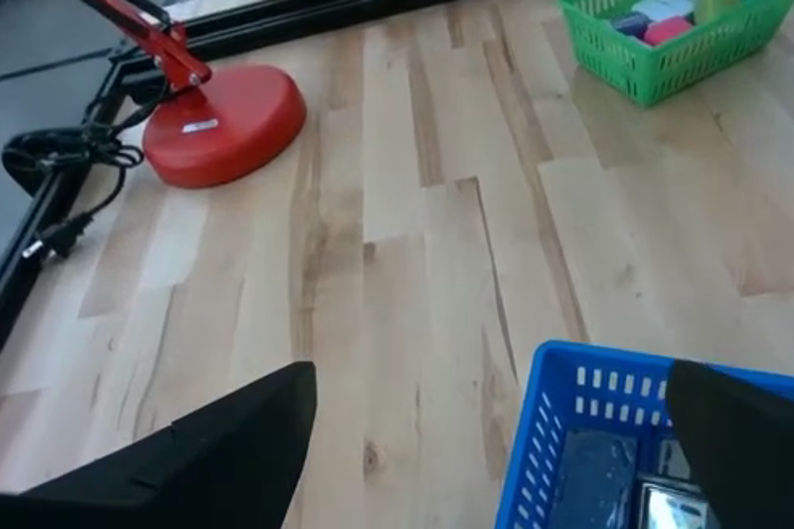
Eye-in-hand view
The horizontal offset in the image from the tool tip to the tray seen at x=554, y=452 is 4.0 cm to the right.
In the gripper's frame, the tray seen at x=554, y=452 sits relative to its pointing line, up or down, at 10.2 cm down.
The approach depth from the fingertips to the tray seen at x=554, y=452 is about 10.9 cm.
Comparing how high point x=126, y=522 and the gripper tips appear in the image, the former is lower.
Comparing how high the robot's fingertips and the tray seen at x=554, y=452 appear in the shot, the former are higher.
